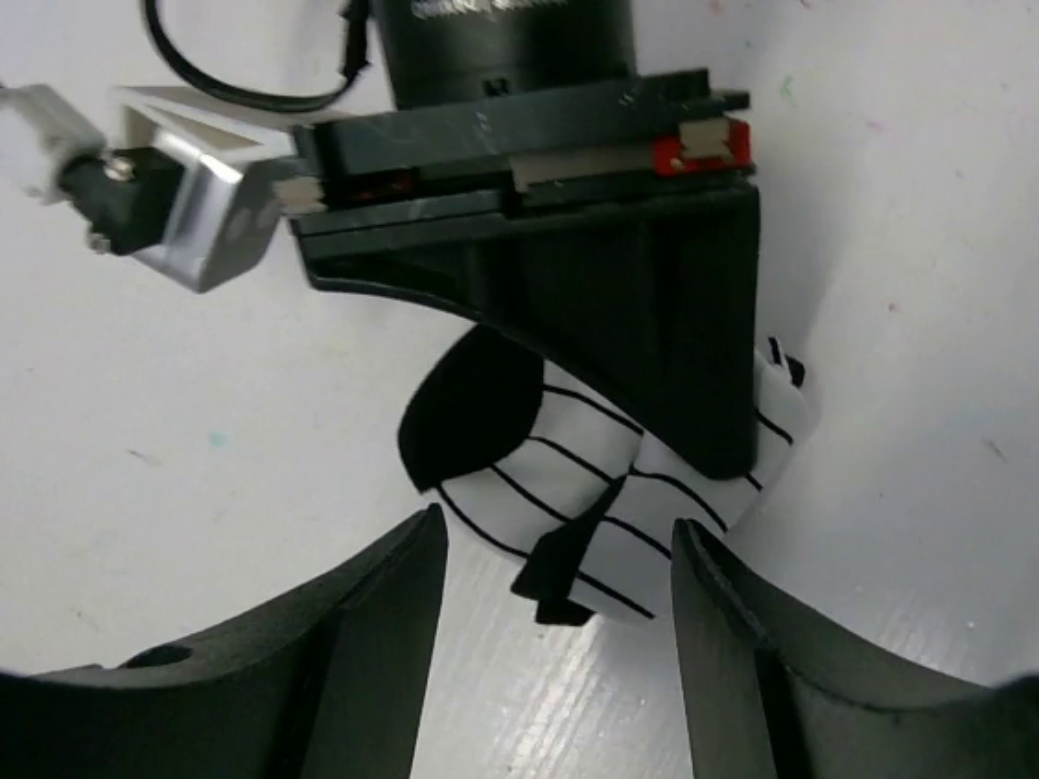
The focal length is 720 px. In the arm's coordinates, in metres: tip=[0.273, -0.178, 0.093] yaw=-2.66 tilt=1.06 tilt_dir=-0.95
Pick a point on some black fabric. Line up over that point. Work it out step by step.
Black fabric: pixel (472, 409)
Where the gripper would land: (611, 540)
Offset right in the picture ≈ -0.046 m
Offset up in the picture ≈ 0.040 m
Picture right, in the arm's axes = (cos(yaw), sin(yaw)) = (cos(-2.66), sin(-2.66)) = (-0.886, -0.463)
Picture up, in the arm's axes = (-sin(yaw), cos(yaw)) = (0.463, -0.886)
Move = offset right · picture right + offset up · picture up = -0.046 · (-0.886, -0.463) + 0.040 · (0.463, -0.886) = (0.059, -0.014) m
New position = tip + move = (0.273, -0.178) + (0.059, -0.014) = (0.332, -0.192) m
Distance to move = √(0.059² + (-0.014)²) = 0.061 m
Lined up before moving (within 0.02 m)? 0.061 ≥ 0.02, so no
